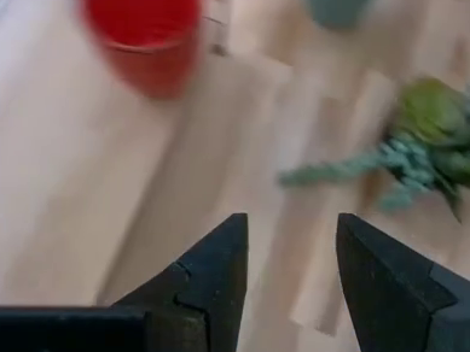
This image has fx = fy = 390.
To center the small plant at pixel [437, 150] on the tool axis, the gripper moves 140 millimeters to the right and 47 millimeters down.
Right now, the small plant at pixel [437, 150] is 267 millimeters from the gripper tips.
